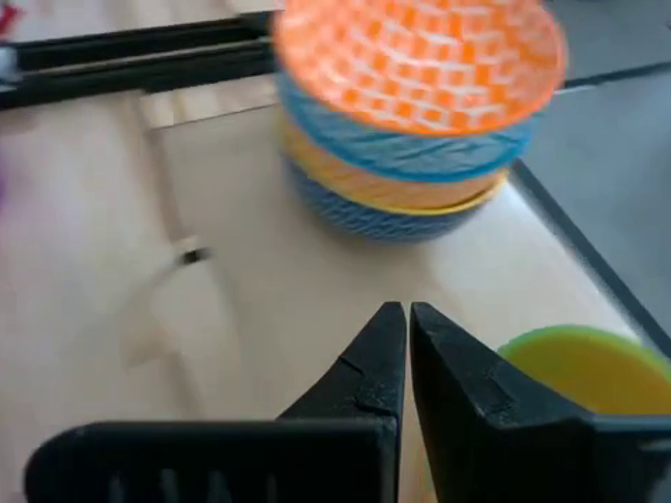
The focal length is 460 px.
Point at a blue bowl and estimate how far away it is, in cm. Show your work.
Location: (410, 158)
Opposite edges: (291, 116), (513, 157)
Size in pixels = √((513 - 291)² + (157 - 116)²) = 226 px
True size ≈ 8.9 cm
Distance from the camera = focal length × true size / size in pixels = 460 × 8.9 / 226 = 18.1 cm
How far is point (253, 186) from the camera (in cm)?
24.4
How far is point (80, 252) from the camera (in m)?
0.360
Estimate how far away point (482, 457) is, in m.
0.062
